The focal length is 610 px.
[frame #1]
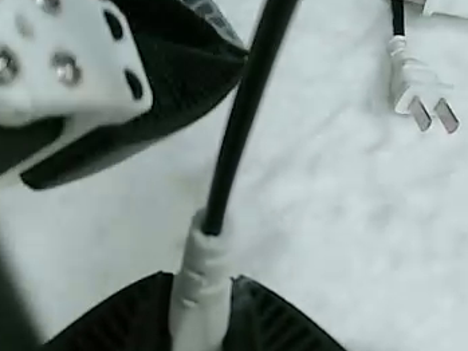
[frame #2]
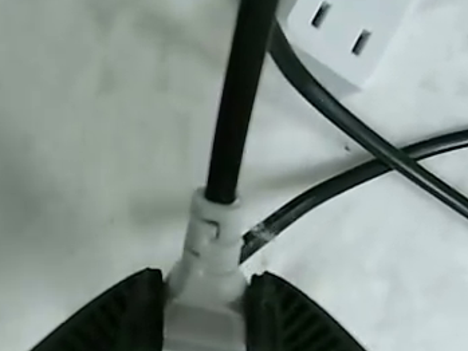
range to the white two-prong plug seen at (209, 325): 4.8 inches
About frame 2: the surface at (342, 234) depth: 6.3 inches
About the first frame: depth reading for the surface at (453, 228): 9.4 inches
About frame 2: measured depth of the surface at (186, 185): 5.8 inches
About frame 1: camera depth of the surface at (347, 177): 10.0 inches
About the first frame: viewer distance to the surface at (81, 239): 9.4 inches
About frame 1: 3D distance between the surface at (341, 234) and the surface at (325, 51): 3.7 inches
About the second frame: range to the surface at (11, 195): 5.3 inches
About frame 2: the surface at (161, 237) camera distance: 5.7 inches
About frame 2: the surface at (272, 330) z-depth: 4.5 inches
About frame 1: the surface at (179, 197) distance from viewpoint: 9.8 inches
